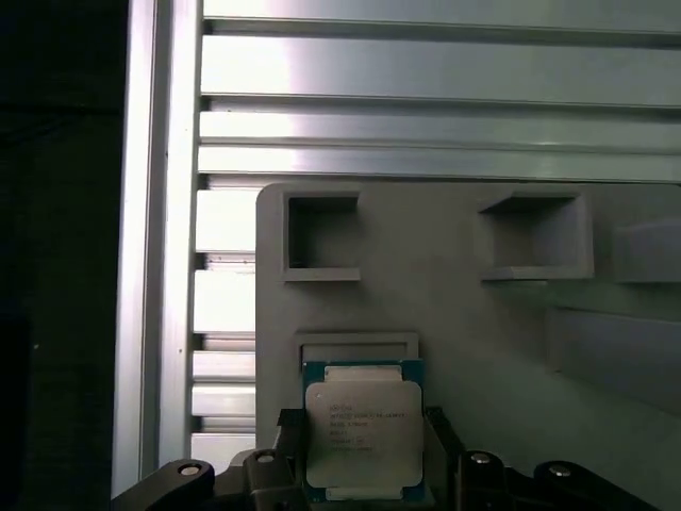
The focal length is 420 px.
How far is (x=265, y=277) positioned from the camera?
205 mm

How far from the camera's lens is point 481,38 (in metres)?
0.220

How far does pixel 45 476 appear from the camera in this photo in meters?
1.015

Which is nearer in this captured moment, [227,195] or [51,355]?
[227,195]

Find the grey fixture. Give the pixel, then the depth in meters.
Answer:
(479, 319), 0.205 meters

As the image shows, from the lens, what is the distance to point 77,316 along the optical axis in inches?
40.91

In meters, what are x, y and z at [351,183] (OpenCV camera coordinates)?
(0.007, -0.039, 0.216)

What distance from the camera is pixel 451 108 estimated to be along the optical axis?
0.218 meters

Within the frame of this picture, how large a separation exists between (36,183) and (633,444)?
1.272 m

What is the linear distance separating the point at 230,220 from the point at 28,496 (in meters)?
1.214

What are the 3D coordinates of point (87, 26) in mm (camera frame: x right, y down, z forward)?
(-632, -589, 1052)

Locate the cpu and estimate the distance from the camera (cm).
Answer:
[365, 425], 15.1 cm

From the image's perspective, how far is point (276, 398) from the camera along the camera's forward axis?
201 mm

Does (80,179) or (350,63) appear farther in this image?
(80,179)

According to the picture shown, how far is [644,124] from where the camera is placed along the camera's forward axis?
21.9 cm

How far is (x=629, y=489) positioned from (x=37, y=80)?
4.440 feet

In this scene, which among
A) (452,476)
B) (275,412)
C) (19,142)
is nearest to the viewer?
(452,476)

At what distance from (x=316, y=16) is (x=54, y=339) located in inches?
44.02

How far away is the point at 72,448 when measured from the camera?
1.019 m
